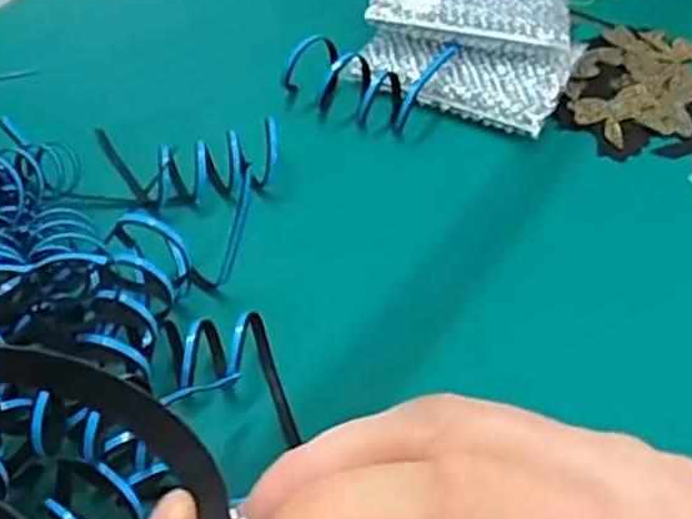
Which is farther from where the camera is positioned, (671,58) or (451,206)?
(671,58)

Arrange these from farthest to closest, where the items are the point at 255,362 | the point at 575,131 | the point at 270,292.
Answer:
1. the point at 575,131
2. the point at 270,292
3. the point at 255,362

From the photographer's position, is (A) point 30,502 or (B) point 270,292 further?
(B) point 270,292

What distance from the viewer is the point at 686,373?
2.447ft

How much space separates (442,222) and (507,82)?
164 millimetres

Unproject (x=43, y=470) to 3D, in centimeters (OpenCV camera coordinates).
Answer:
(-21.6, 15.1, 60.5)

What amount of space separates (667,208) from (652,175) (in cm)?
3.9

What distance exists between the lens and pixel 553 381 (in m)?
0.770

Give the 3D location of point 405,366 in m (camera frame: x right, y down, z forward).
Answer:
(0.053, 0.095, 0.757)

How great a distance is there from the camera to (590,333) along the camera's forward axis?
77.5 cm

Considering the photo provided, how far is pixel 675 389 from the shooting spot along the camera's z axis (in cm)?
74.3

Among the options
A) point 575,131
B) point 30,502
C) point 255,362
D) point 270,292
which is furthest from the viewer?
point 575,131

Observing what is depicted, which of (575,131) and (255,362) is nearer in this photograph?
(255,362)

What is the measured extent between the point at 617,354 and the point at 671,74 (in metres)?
0.328

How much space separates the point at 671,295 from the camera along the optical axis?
771 mm

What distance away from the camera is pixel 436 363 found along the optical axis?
2.496ft

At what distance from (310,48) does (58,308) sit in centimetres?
38.3

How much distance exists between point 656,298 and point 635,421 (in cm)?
11.3

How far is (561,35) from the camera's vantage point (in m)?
0.854

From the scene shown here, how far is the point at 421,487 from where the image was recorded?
12.3 cm

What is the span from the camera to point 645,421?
29.16 inches

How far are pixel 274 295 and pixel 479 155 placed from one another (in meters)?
0.253

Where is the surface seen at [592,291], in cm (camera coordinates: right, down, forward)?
(22.7, 2.9, 78.5)
